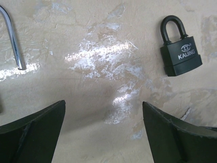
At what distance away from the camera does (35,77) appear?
16.2cm

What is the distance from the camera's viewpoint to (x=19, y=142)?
0.073 meters

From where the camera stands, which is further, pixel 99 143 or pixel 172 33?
pixel 172 33

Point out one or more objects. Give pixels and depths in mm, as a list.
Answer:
- black padlock (180, 54): 191 mm
- bare steel hook (13, 40): 149 mm

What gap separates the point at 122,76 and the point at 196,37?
15.6 cm

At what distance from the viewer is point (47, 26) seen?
0.162 meters

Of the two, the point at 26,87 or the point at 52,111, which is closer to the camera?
the point at 52,111

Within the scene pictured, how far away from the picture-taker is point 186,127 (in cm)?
7.7

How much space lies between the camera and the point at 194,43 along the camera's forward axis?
0.201 meters

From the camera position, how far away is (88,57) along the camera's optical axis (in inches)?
7.04

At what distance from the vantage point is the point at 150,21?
0.663ft

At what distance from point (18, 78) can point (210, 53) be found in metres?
0.312

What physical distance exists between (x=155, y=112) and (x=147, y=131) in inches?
1.22

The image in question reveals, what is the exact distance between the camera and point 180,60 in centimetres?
19.2

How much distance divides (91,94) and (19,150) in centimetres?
11.6

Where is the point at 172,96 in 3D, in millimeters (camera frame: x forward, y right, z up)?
(225, 106, -24)

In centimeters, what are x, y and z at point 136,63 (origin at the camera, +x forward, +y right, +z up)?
(20.0, 3.9, 2.9)

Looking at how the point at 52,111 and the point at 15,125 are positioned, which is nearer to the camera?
the point at 15,125
